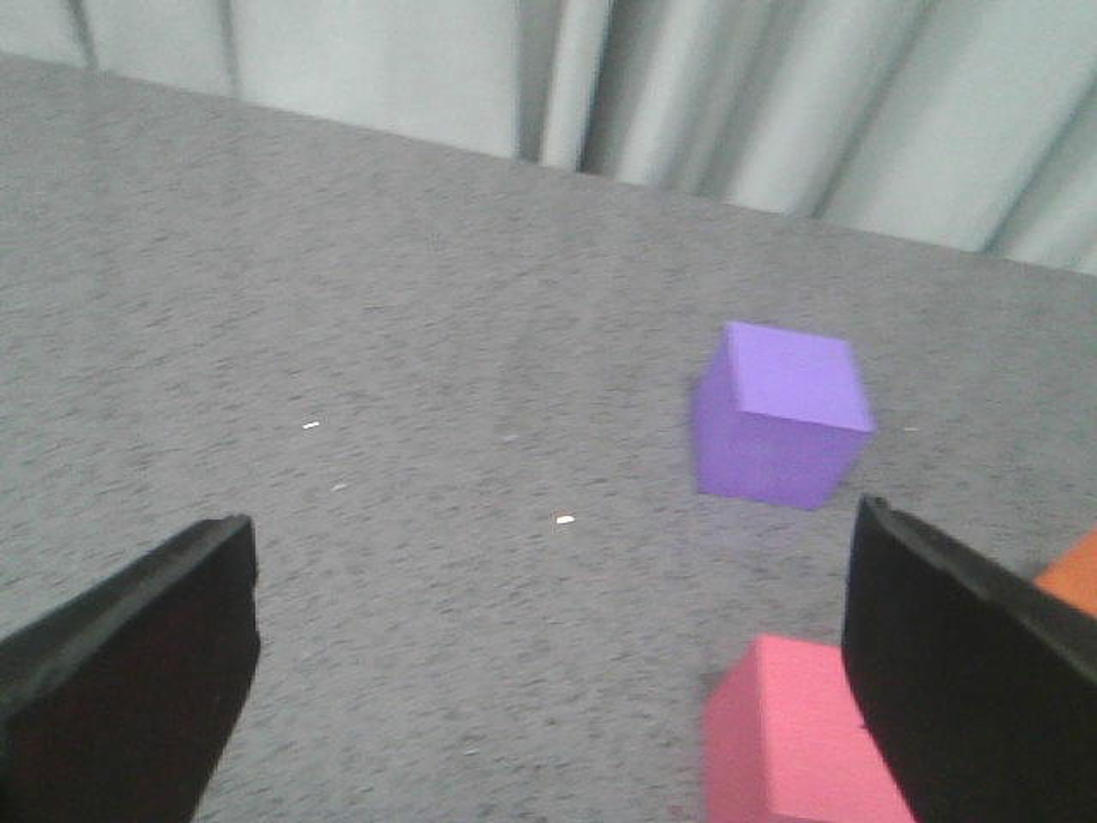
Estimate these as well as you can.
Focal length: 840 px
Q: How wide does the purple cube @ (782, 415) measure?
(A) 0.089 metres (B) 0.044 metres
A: A
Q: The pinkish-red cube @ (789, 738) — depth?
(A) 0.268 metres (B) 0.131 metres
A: A
